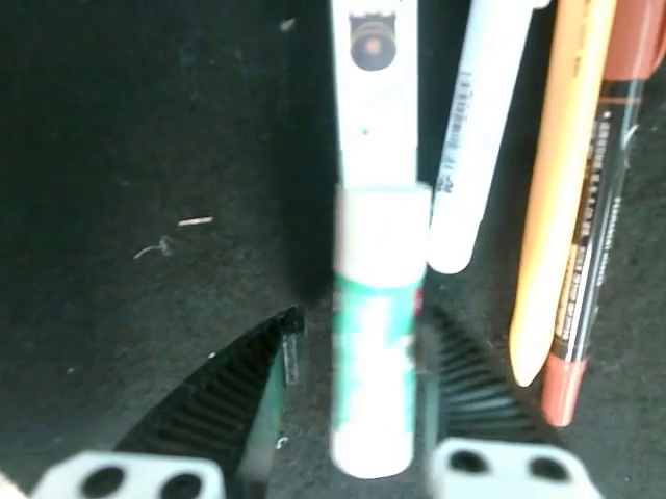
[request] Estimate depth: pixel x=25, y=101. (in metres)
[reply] Maybe 0.105 metres.
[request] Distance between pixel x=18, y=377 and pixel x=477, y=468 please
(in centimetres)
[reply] approx 12.7 centimetres
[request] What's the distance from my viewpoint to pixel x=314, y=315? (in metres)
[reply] It's roughly 0.135 metres from the lens.
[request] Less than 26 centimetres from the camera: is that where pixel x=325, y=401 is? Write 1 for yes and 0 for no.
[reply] 1
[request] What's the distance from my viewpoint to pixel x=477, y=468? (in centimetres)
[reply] Close to 7.7 centimetres.
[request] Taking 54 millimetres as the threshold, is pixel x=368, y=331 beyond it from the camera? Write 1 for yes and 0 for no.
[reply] 1
